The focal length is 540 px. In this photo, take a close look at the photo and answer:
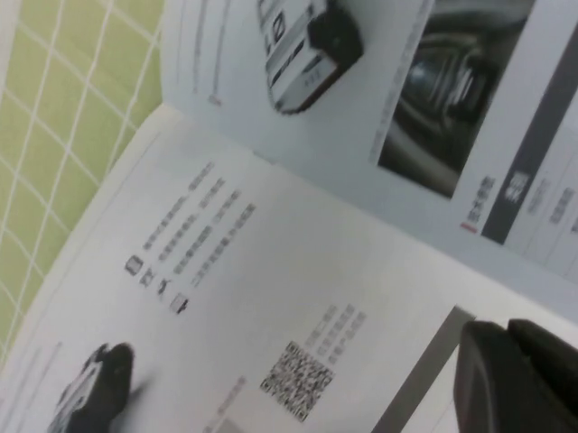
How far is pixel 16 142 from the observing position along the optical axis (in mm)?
425

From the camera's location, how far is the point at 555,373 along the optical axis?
0.293ft

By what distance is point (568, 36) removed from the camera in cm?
18.0

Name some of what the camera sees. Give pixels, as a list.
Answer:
- grey bar (424, 379)

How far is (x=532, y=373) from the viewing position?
88 mm

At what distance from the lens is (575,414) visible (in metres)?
0.08

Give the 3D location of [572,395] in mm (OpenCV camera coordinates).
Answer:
(44, 27, 85)

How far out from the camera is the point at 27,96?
406 millimetres

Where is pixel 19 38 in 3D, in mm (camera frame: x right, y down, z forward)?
(-186, -130, 384)

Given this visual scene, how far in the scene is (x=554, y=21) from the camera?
18.3 centimetres

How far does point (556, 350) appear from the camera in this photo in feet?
0.31
